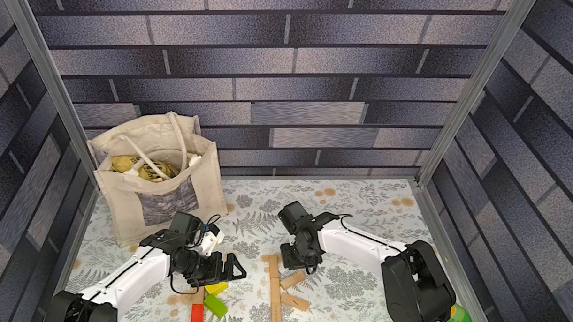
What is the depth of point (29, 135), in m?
0.879
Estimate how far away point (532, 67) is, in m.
0.799
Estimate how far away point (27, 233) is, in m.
0.874
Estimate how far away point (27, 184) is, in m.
0.870
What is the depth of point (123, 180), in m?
0.850
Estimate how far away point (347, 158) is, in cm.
122.5
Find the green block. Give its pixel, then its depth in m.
(213, 303), 0.920 m
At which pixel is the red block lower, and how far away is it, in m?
(197, 320), 0.885 m
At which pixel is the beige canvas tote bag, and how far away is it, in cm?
(152, 171), 91.5 cm
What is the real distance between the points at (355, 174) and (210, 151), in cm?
62.1
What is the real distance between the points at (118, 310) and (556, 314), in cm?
89.7
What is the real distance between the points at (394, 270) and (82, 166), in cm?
105.0
